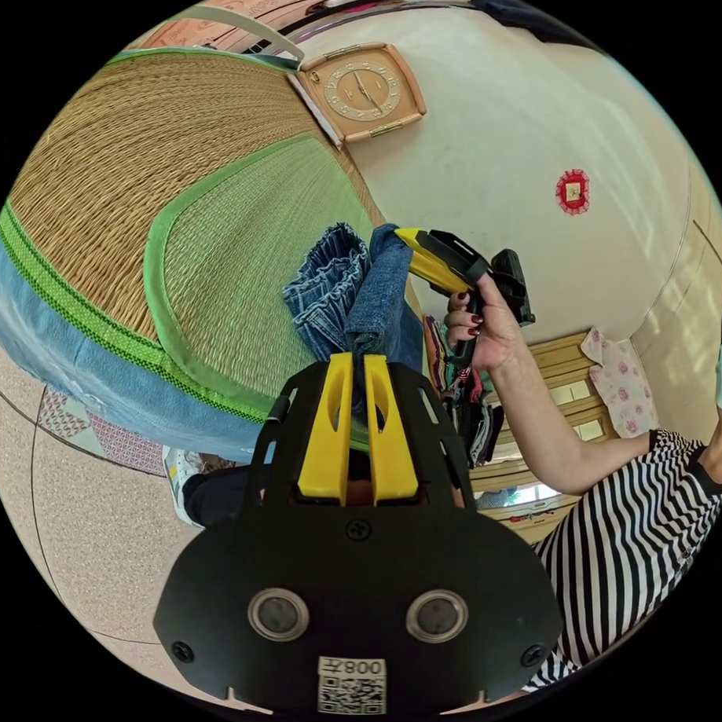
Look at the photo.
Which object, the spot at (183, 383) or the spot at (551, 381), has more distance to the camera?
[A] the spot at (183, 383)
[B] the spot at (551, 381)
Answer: B
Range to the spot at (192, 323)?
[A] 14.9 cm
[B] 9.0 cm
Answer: A
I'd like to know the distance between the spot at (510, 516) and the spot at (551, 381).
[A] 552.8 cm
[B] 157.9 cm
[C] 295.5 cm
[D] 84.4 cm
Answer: B
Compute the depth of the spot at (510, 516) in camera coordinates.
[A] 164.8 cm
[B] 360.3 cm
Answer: A
